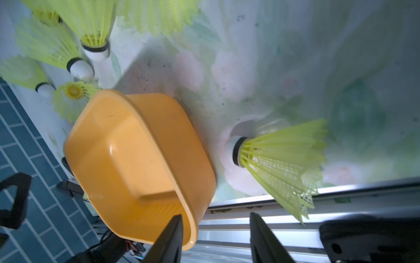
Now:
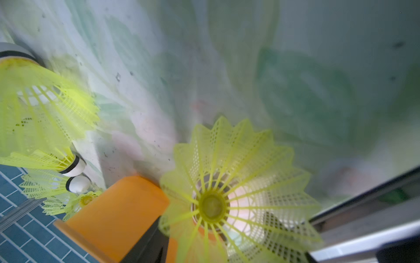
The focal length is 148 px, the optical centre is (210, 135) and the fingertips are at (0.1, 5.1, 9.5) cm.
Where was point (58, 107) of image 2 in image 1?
out of view
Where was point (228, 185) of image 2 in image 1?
[263, 147]
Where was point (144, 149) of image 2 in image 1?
[205, 84]
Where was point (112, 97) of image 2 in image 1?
[217, 27]
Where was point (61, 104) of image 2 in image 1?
out of view
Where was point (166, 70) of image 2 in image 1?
[288, 44]
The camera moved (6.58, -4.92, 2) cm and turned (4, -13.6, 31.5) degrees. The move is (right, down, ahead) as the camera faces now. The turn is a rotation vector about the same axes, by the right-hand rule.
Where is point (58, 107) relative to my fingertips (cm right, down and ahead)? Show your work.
Match in image 1: out of view, so can't triangulate
Depth by eye: about 13.0 cm
Right of the camera: about -13.4 cm
Down from the camera: about -2.3 cm
From the fingertips = (right, down, depth) - fingertips = (-13.4, -2.3, 13.0) - (0.1, 5.1, 9.5) = (-13.5, -7.4, 3.5) cm
If I closed now, would that point be between the fingertips? no
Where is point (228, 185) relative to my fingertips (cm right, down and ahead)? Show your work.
Match in image 1: (263, 147)
Lens distortion: small
Corrected for the turn = (263, 147) rotated by (-4, 13.6, -31.5) degrees = (307, 116)
Parallax in x = 307 - 228 = 79 px
Pixels from centre = 307 - 210 = 97 px
Depth = (focal length * move right - pixels from centre * move ahead) / parallax = (148 * 6.58 - 97 * 2) / 79 = (973.84 - 194) / 79 = 779.84 / 79 = 9.9 cm
Right of the camera: about 1.2 cm
Down from the camera: about 3.1 cm
From the fingertips = (right, down, depth) - fingertips = (1.2, 3.1, 9.9) - (0.1, 5.1, 9.5) = (1.1, -2.0, 0.4) cm
If I closed now, would that point be between the fingertips? maybe
